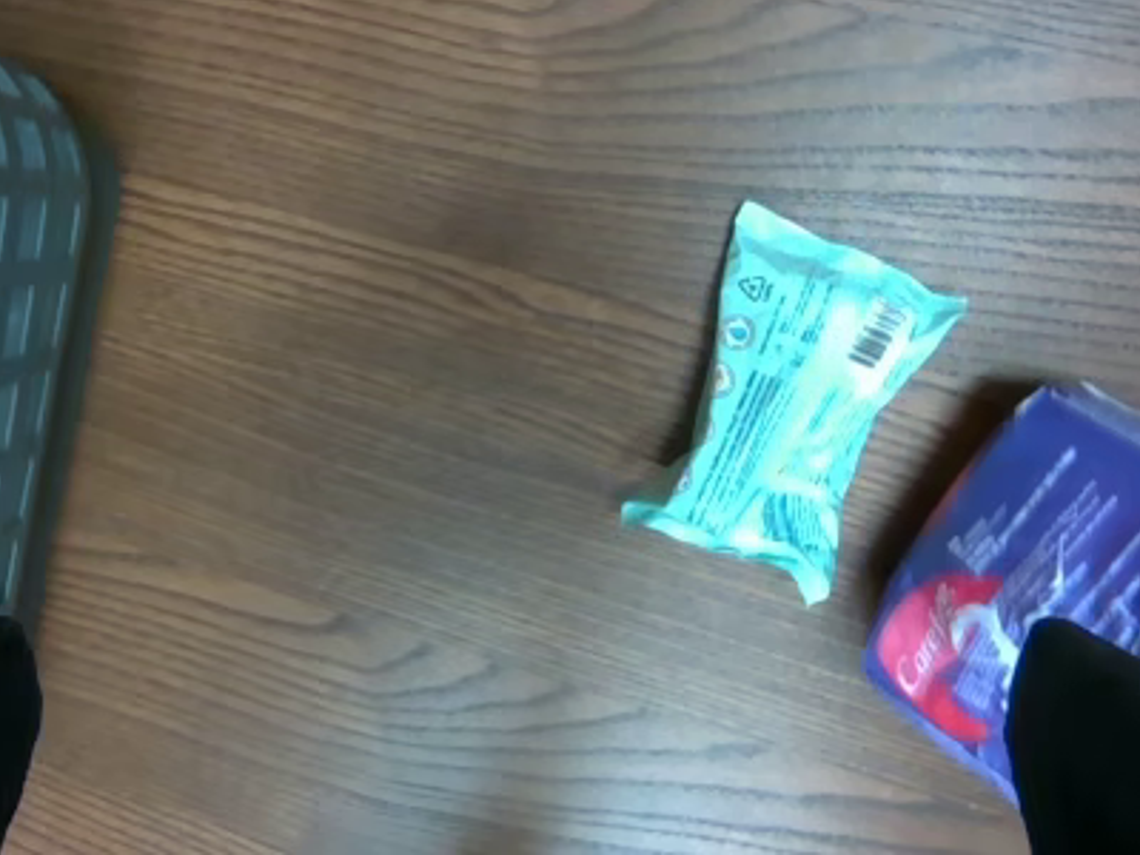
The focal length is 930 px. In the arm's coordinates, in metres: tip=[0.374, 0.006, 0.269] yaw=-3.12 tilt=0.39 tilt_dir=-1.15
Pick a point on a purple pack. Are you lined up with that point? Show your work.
Purple pack: at (1107, 528)
Where the gripper would land: (612, 364)
Offset right in the image ≈ 0.144 m
Offset up in the image ≈ -0.032 m
Image right, in the arm's axes = (cos(yaw), sin(yaw)) = (cos(-3.12), sin(-3.12)) = (-1.000, -0.022)
Image up, in the arm's axes = (-sin(yaw), cos(yaw)) = (0.022, -1.000)
Move = offset right × image right + offset up × image up = 0.144 × (-1.000, -0.022) + (-0.032) × (0.022, -1.000) = (-0.145, 0.029) m
New position = tip + move = (0.374, 0.006) + (-0.145, 0.029) = (0.229, 0.035) m
Distance to move = √((-0.145)² + 0.029²) = 0.148 m
Lined up (within 0.02 m)? 0.148 ≥ 0.02, so no
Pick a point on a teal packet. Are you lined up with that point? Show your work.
Teal packet: at (833, 326)
Where the gripper would land: (612, 364)
Offset right in the image ≈ 0.078 m
Offset up in the image ≈ 0.019 m
Image right, in the arm's axes = (cos(yaw), sin(yaw)) = (cos(-3.12), sin(-3.12)) = (-1.000, -0.022)
Image up, in the arm's axes = (-sin(yaw), cos(yaw)) = (0.022, -1.000)
Move = offset right × image right + offset up × image up = 0.078 × (-1.000, -0.022) + 0.019 × (0.022, -1.000) = (-0.078, -0.021) m
New position = tip + move = (0.374, 0.006) + (-0.078, -0.021) = (0.296, -0.015) m
Distance to move = √((-0.078)² + (-0.021)²) = 0.081 m
Lined up (within 0.02 m)? 0.081 ≥ 0.02, so no
